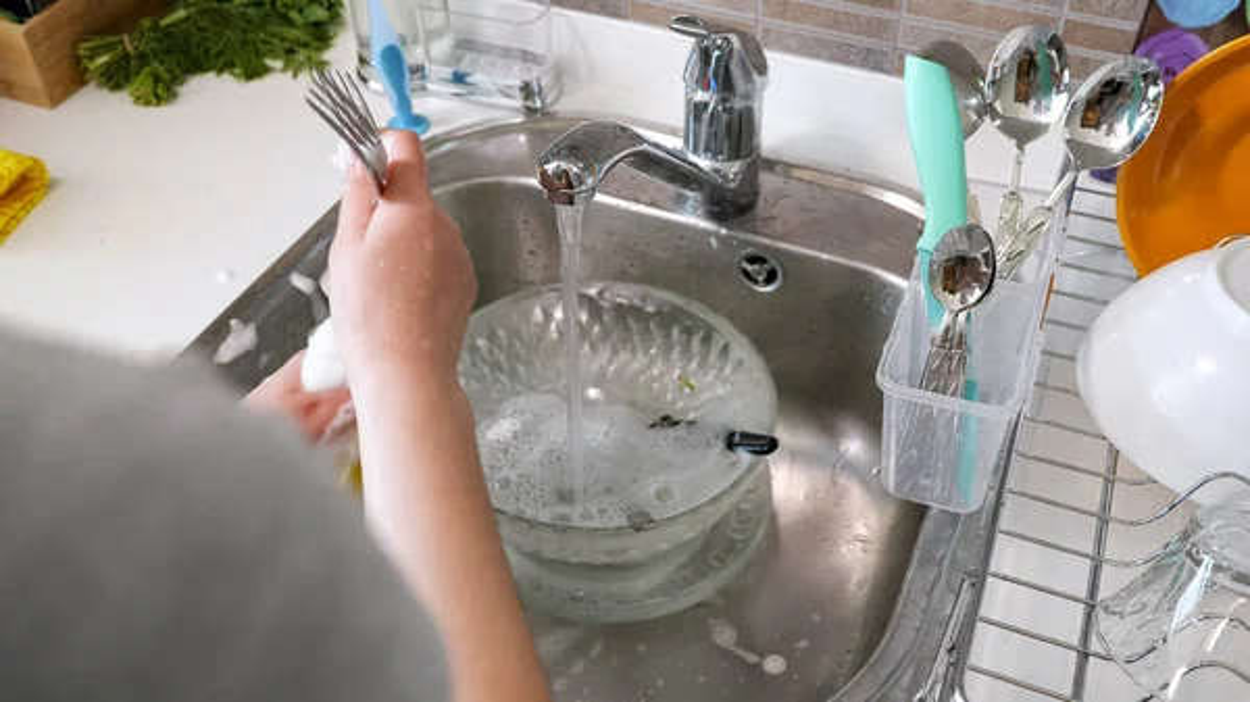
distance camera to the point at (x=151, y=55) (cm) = 117.6
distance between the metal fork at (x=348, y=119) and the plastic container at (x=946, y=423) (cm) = 33.3
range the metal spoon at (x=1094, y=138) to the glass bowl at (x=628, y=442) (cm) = 30.9
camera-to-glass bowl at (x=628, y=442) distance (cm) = 103.5
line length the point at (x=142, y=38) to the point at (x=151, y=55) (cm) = 1.2
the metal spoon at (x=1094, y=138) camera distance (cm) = 91.2
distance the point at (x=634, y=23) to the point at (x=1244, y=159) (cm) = 39.1
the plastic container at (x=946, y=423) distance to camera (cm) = 85.4
